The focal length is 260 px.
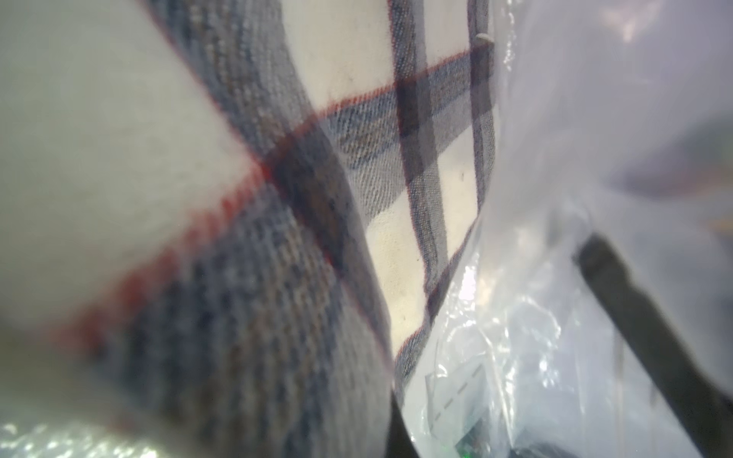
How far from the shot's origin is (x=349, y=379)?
0.073 metres

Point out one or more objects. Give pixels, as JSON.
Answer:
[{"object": "scarf", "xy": [317, 198]}]

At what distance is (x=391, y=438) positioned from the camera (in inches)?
2.37

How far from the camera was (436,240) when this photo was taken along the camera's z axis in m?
0.172

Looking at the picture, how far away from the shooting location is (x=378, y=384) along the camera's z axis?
0.074 m
